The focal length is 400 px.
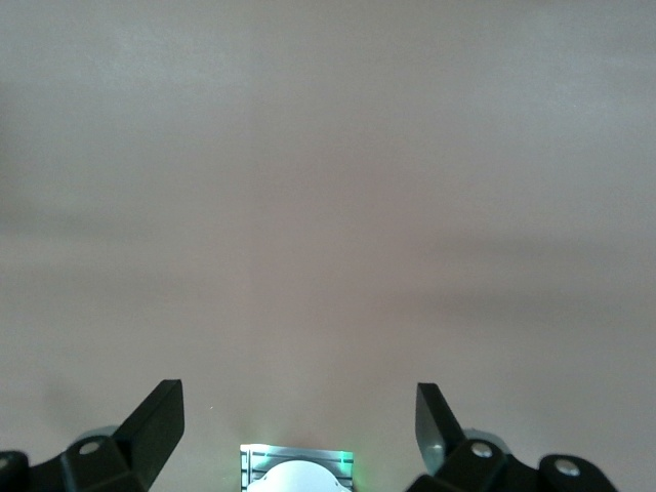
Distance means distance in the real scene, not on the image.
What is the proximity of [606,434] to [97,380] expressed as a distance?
0.850 metres

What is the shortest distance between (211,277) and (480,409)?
1.578 feet

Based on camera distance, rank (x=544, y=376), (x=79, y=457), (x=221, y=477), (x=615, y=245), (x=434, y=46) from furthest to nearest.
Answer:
(x=221, y=477), (x=544, y=376), (x=615, y=245), (x=434, y=46), (x=79, y=457)

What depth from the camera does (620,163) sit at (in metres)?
0.530

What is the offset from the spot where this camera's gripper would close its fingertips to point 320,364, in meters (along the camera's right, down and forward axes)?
(-0.006, 0.127, 0.470)

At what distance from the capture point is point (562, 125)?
20.45 inches

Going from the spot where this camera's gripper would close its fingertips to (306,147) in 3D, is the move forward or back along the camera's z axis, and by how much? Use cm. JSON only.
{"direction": "forward", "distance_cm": 37.6}

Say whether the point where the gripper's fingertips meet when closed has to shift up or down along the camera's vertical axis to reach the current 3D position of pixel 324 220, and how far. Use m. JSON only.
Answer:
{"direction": "up", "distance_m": 0.098}

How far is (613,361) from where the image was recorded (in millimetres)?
613

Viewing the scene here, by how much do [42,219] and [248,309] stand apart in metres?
0.331

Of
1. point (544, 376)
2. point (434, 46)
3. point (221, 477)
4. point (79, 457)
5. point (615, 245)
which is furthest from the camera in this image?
point (221, 477)

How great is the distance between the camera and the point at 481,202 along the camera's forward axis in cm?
55.2

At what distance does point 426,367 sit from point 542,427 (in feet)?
0.750

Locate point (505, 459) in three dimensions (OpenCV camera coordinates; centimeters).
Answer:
(4.5, 5.5, 10.2)

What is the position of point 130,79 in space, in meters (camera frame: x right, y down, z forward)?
(-0.266, -0.224, 0.523)

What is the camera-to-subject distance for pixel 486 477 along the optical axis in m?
0.094

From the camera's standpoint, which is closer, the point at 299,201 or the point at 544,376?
the point at 299,201

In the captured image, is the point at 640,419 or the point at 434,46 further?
the point at 640,419

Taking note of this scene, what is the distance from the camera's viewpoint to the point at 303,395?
652mm

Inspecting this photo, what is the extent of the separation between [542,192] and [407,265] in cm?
21.2

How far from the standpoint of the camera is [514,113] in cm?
51.8

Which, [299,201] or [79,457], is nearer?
[79,457]

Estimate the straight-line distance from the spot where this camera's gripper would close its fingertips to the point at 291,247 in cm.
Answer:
42.3

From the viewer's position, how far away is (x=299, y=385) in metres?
0.647

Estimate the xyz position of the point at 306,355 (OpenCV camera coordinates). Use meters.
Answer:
(-0.038, 0.171, 0.630)

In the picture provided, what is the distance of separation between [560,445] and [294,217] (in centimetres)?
58.3

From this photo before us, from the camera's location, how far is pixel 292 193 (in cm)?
55.8
